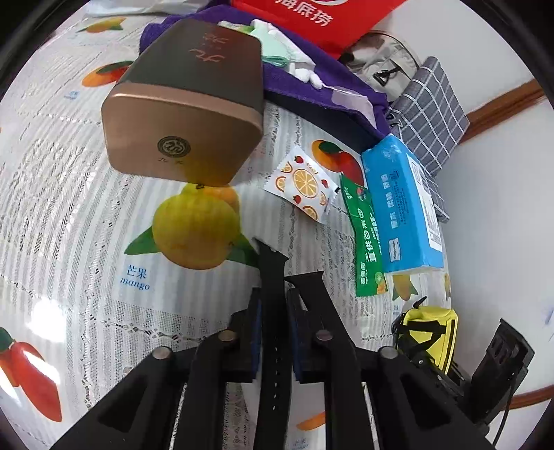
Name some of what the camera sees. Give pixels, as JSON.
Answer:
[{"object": "red bag", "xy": [321, 20]}]

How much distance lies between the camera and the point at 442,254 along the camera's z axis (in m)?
0.197

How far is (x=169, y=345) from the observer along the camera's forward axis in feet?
0.311

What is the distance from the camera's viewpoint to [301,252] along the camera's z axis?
0.157 meters

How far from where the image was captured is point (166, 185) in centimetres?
11.7

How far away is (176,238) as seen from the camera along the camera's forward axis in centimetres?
11.4

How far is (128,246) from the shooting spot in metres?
0.097

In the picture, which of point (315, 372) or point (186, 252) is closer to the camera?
point (315, 372)

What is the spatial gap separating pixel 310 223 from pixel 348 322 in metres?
0.090

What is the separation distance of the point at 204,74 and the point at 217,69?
10 millimetres

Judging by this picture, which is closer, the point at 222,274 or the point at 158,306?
the point at 158,306

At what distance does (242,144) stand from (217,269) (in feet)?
0.233

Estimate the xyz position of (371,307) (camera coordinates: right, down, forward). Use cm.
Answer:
(9.4, 6.5, 18.3)

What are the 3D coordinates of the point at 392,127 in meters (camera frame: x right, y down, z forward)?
(0.219, -0.207, 0.308)

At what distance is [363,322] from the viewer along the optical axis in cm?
17.3

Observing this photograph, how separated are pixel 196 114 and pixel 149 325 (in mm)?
106

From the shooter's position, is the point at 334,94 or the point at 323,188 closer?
the point at 323,188

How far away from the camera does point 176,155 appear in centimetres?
9.9
